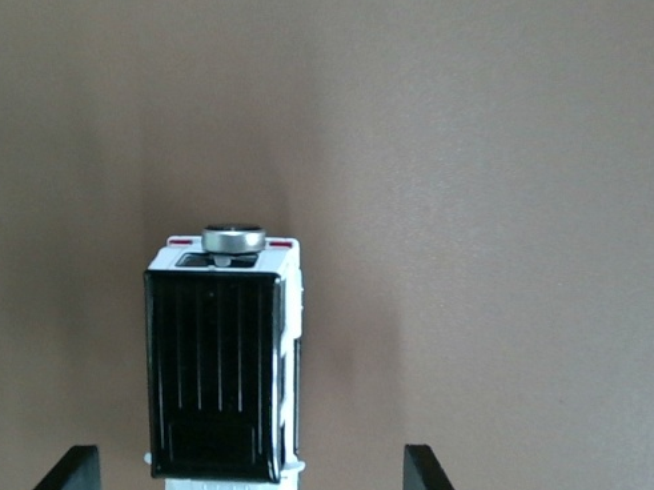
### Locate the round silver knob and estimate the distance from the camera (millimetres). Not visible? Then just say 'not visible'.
(233,241), 163 mm

